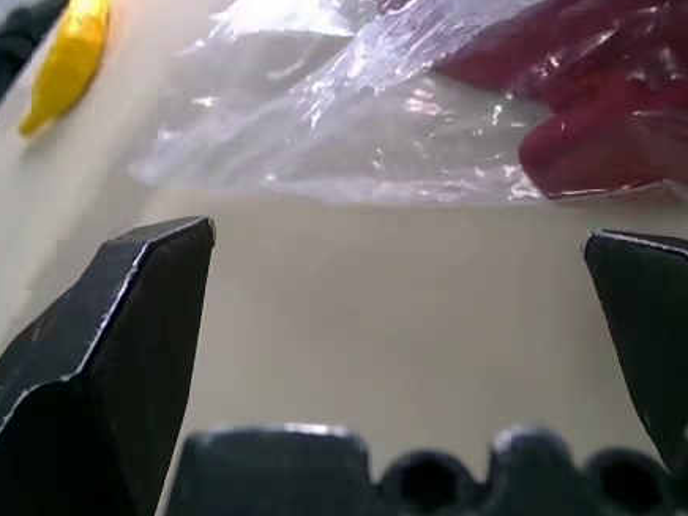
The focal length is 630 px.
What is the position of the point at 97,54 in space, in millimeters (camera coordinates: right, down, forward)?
(-184, -152, 454)

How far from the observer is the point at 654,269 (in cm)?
8.1

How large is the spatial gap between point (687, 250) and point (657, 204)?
2.59 inches

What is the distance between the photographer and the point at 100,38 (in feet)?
1.512

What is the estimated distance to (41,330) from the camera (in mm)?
64

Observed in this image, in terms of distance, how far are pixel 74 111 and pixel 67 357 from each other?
439 mm

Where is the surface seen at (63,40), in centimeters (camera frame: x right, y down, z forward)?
(-20.6, -16.0, 44.7)

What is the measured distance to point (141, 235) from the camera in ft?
0.280

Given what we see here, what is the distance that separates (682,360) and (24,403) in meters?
0.073

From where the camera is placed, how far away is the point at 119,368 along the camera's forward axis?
0.209ft

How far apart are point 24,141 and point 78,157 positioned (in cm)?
12.6

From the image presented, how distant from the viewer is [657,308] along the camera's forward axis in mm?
81

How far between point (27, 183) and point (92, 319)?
0.427 m

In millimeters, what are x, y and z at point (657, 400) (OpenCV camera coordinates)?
(41, 19, 82)

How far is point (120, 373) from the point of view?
0.210 feet

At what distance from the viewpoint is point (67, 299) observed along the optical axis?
0.222ft

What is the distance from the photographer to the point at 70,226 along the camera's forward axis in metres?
0.351
